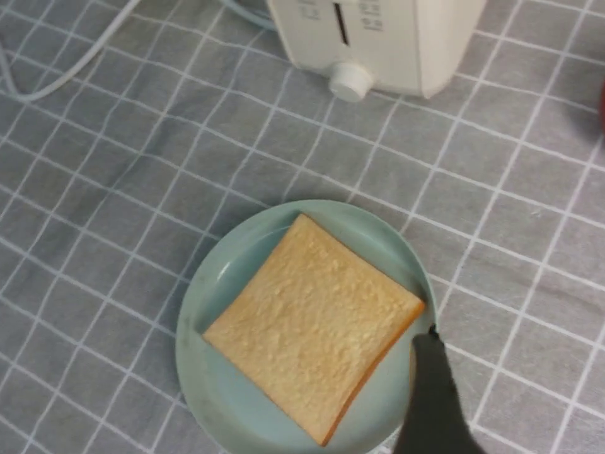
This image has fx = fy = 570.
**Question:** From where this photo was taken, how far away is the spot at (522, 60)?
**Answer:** about 17.2 in

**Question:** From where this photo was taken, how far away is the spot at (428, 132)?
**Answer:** about 17.1 in

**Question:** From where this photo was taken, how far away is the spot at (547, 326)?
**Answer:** about 14.6 in

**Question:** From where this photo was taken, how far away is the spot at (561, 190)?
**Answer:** about 15.6 in

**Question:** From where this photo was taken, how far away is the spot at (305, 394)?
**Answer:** about 14.6 in

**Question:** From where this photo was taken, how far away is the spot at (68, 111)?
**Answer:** about 21.5 in

